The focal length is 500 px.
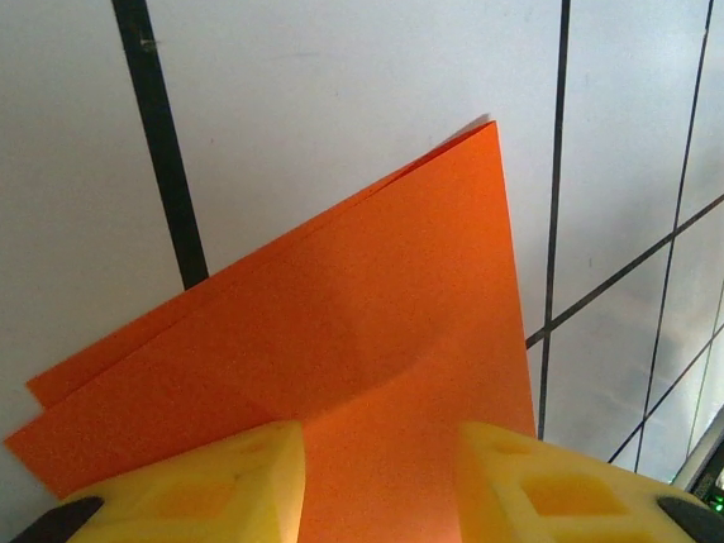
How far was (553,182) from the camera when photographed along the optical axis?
13.3cm

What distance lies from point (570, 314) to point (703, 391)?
0.241 metres

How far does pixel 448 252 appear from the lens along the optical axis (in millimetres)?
110

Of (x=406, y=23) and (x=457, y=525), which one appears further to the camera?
(x=457, y=525)

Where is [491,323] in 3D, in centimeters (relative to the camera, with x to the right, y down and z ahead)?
(3.3, 1.3, 12.8)

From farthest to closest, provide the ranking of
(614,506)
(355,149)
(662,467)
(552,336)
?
(662,467) > (552,336) > (355,149) > (614,506)

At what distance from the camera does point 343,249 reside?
9.0 cm

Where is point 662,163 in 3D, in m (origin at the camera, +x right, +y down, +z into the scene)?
(0.110, -0.039, 0.180)

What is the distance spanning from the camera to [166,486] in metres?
0.070

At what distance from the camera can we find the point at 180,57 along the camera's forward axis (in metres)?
0.064

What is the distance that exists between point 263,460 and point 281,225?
0.036m

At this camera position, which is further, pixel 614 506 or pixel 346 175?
pixel 346 175

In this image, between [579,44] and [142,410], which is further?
[579,44]

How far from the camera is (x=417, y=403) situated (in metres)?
0.115

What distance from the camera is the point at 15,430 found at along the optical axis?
6.2 centimetres

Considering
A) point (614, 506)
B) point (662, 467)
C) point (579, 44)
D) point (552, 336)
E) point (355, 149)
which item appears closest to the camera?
point (614, 506)

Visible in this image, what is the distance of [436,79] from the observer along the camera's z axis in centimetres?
9.4

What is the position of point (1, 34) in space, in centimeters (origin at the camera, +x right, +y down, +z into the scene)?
(-3.8, -2.5, 5.2)

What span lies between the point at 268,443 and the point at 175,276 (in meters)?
0.031

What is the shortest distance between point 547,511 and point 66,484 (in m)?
0.068

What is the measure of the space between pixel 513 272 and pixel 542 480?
0.218ft

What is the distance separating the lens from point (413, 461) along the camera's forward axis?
12.0cm

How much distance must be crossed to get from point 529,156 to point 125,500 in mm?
108
